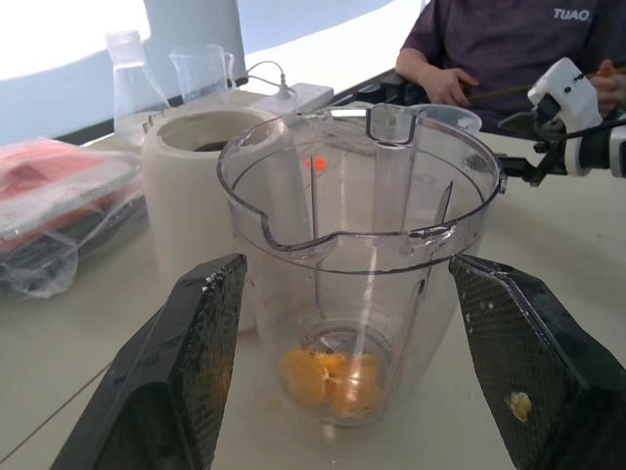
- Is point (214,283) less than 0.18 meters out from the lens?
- Yep.
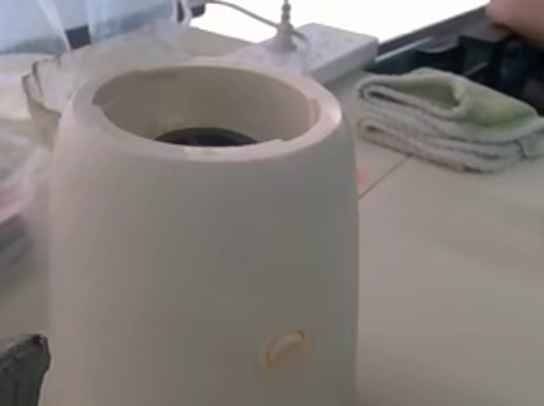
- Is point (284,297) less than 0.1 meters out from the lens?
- Nope.
